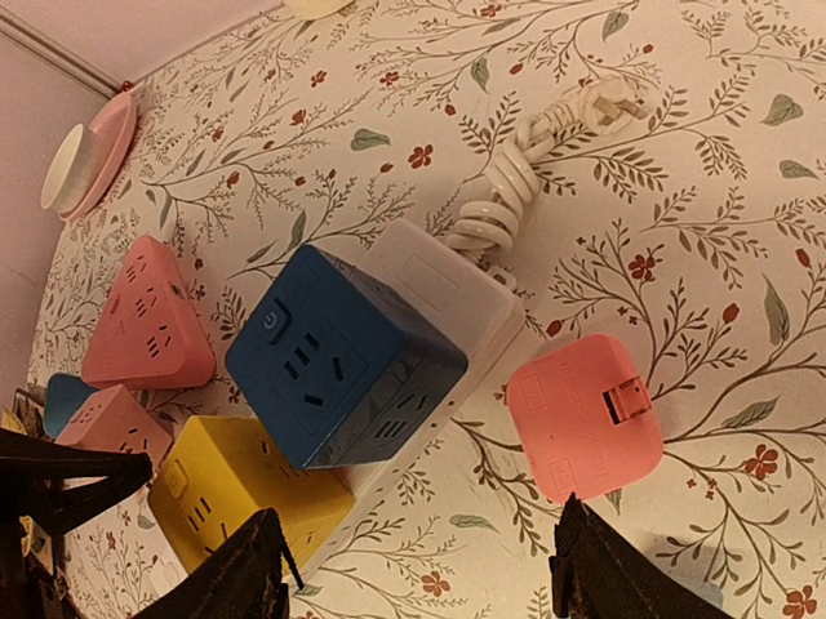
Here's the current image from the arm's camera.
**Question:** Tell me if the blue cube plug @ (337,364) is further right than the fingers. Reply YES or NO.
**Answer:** NO

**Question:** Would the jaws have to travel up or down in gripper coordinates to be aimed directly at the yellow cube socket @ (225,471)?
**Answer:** down

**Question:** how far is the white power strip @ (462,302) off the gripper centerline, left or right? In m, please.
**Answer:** right 0.019m

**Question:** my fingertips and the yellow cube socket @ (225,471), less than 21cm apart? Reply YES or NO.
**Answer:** YES

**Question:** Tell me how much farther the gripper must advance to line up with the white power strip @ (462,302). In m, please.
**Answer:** 0.107m

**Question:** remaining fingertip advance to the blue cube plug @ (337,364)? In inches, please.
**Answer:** 2.1in

